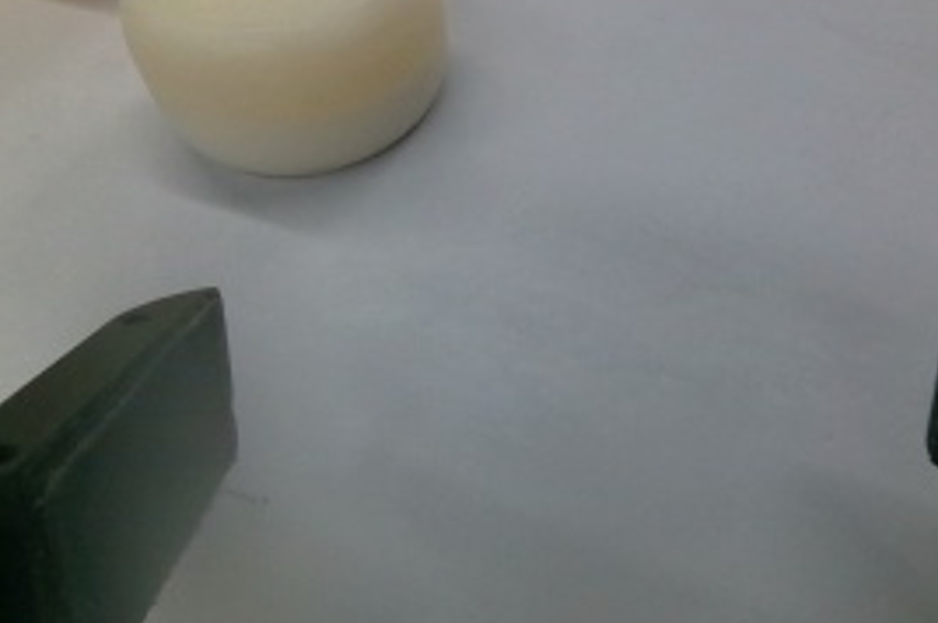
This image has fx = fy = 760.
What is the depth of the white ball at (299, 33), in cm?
15.0
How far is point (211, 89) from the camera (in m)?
0.145
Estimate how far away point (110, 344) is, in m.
0.078
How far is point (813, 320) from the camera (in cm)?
13.7
